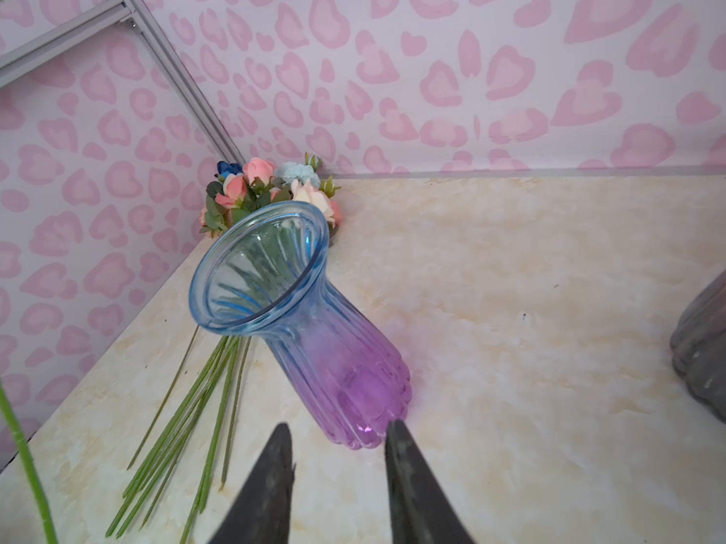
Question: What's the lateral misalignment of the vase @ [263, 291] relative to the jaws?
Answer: I'd say 5.3 centimeters left.

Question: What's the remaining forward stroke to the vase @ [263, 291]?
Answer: 14.9 centimeters more.

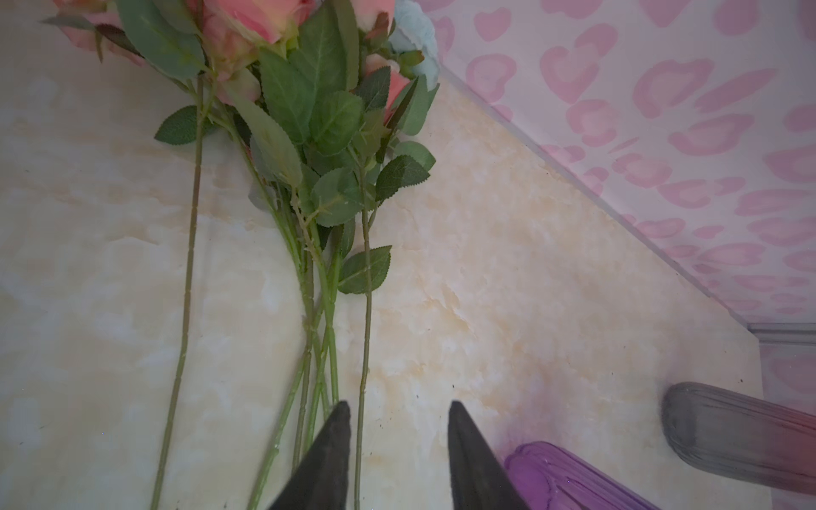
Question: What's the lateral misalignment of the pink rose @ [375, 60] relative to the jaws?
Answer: I'd say 1.2 centimeters left.

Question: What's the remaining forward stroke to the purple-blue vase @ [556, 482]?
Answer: 6.5 centimeters more.

